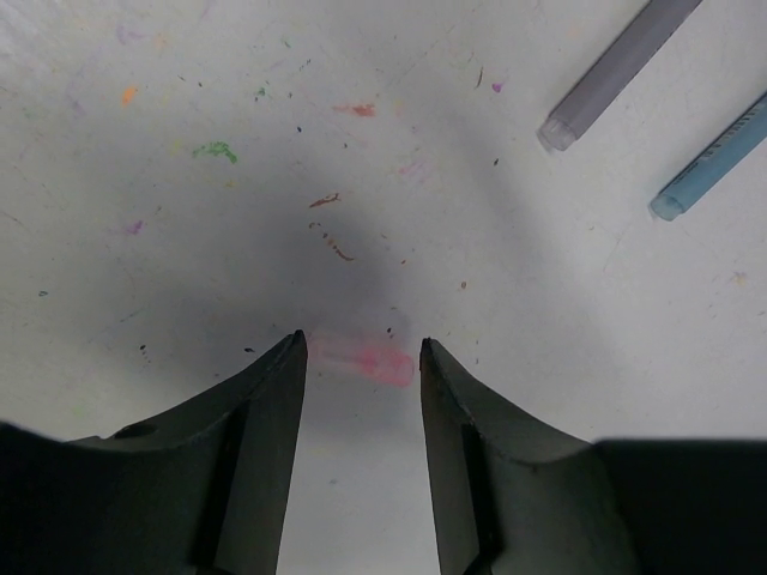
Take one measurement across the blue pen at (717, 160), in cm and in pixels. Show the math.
Physical size ≈ 1.2 cm
Edges: (706, 148), (728, 172)
Size in the image = √((728 − 706)² + (172 − 148)²) = 33 px
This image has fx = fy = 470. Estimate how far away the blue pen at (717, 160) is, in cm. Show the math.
Distance from the camera = focal length × physical size / size in the image = 470 × 1.2 / 33 = 17.1 cm
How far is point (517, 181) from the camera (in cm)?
15.7
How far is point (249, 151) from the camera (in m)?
0.122
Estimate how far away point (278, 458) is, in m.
0.110
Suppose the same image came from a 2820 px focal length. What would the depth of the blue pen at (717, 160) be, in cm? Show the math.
Distance from the camera = focal length × physical size / size in the image = 2820 × 1.2 / 33 = 102.5 cm
